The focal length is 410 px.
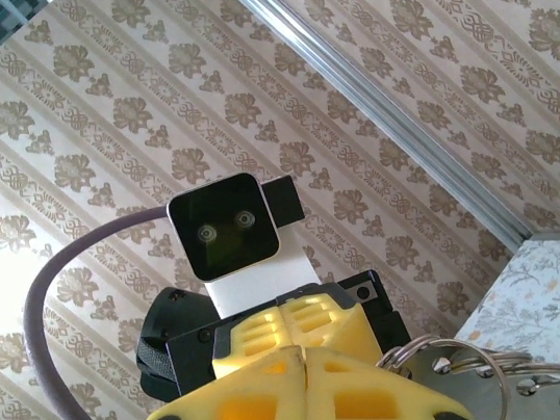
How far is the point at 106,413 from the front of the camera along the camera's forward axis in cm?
69.8

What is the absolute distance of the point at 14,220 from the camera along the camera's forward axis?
70.2 centimetres

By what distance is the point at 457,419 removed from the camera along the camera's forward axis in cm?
6.0

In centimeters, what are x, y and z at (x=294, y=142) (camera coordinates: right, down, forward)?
(2.7, -12.6, 76.7)

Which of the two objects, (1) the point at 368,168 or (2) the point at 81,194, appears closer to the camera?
(2) the point at 81,194

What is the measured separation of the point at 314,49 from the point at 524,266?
1.783ft

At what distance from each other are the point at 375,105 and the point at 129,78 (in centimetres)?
45.3

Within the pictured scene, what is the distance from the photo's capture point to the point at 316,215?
762mm

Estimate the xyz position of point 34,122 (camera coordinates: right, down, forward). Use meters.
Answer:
(-0.421, -0.151, 0.715)

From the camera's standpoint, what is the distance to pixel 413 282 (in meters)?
0.77

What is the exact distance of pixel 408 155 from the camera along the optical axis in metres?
0.79

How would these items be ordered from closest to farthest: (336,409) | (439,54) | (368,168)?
(336,409) → (439,54) → (368,168)

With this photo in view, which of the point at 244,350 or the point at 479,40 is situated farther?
the point at 479,40

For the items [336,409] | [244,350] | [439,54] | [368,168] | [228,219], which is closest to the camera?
[336,409]

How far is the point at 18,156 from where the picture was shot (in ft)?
2.33

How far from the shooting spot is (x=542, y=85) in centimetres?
48.9

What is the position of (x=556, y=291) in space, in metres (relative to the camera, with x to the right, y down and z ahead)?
(0.411, 0.121, 0.578)

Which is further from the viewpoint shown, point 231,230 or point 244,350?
point 231,230

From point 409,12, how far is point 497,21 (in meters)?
0.13

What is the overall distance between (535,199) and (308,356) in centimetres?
74.6

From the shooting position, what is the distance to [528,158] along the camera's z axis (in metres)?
0.61

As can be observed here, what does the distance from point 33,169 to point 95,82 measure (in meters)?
0.18

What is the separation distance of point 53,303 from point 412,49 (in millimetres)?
715
